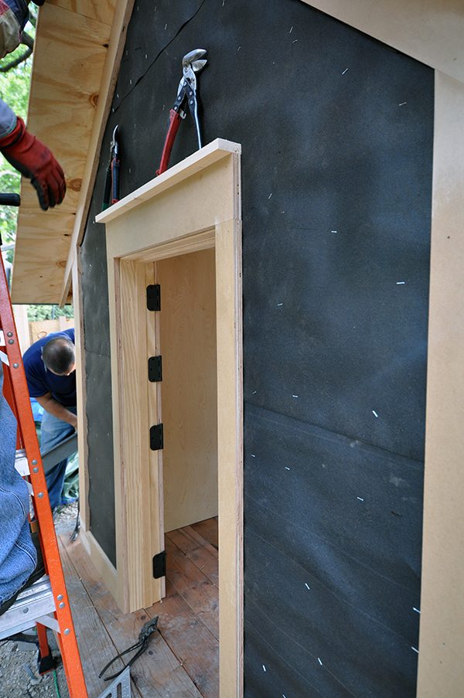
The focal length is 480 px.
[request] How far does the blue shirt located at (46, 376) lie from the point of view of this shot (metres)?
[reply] 3.48 m.
